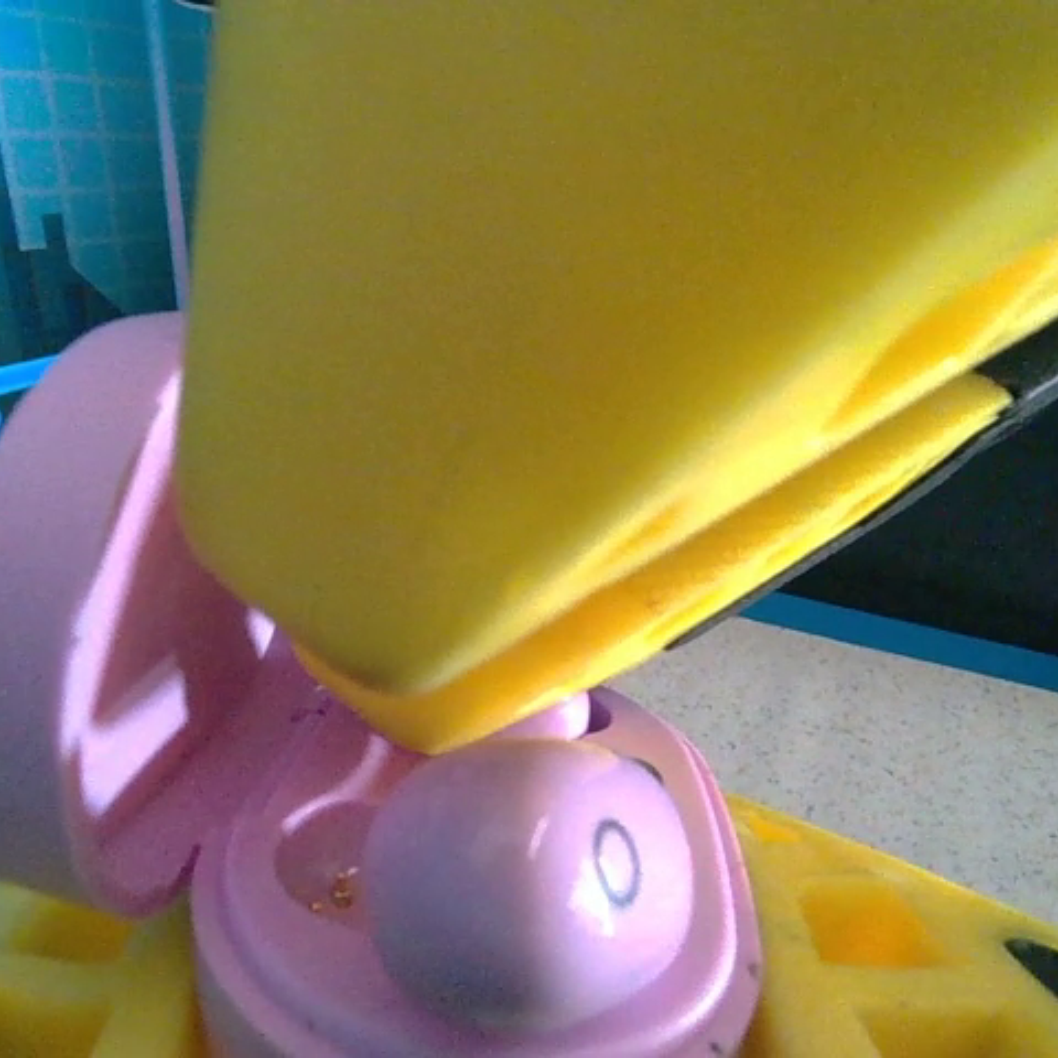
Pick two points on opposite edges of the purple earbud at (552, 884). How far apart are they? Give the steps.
Physical size ≈ 2.2 cm
Opposite edges: (364, 884), (693, 884)
Size in pixels = 693 - 364 = 329 px
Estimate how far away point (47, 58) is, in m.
0.56
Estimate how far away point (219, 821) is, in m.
0.07
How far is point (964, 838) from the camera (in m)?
0.40
